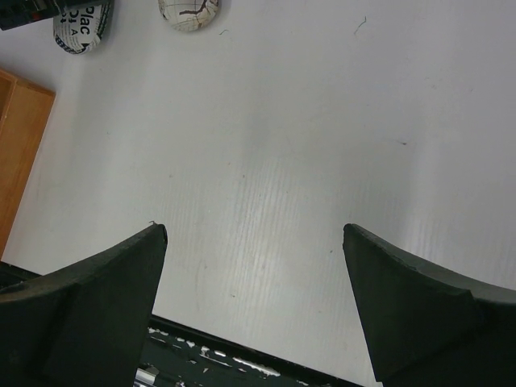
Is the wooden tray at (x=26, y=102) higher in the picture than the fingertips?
yes
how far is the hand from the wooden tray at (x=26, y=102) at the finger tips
381 millimetres
